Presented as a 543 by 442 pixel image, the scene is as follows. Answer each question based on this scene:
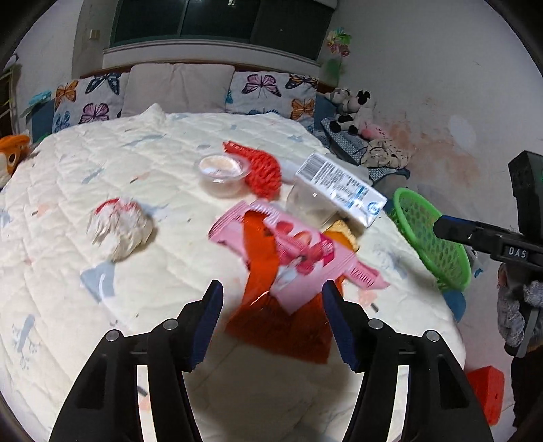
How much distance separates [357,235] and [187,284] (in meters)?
0.211

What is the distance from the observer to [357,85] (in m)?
1.211

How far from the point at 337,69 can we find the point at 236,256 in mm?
1810

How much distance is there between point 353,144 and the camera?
112.0cm

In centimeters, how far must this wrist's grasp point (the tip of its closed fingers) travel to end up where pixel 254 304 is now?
3.3

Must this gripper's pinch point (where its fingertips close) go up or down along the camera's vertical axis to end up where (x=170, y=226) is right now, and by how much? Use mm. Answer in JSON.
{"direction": "up", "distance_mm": 40}

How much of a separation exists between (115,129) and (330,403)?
580mm

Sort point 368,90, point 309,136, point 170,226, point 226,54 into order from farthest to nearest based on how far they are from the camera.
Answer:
1. point 226,54
2. point 368,90
3. point 309,136
4. point 170,226

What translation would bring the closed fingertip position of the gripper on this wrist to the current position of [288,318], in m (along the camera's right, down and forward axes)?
(0.014, 0.032, 0.019)

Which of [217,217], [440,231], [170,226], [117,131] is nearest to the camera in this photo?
[440,231]

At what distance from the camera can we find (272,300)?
0.152 meters

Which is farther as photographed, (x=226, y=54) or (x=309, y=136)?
(x=226, y=54)

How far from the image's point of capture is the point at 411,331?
0.174 metres

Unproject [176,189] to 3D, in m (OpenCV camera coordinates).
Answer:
(-0.118, -0.053, 0.241)

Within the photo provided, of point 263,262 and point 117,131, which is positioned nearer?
point 263,262

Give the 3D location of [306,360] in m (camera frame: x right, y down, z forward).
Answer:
(0.028, 0.101, 0.140)

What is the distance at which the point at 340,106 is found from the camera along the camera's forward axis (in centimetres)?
120.4

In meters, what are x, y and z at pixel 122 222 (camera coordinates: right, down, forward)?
(-0.124, -0.008, 0.143)

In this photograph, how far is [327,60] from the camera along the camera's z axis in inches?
56.67

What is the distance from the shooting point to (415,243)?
0.928ft

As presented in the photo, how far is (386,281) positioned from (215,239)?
19.7cm

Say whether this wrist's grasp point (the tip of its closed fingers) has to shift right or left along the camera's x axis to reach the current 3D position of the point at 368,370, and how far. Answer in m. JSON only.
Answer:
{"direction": "right", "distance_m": 0.032}

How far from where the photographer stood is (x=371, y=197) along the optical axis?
20.9cm

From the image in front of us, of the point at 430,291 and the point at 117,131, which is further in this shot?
the point at 117,131

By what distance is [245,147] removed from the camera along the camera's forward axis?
0.264m

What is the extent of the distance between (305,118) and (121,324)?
4.311 ft

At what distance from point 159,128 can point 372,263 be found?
0.457m
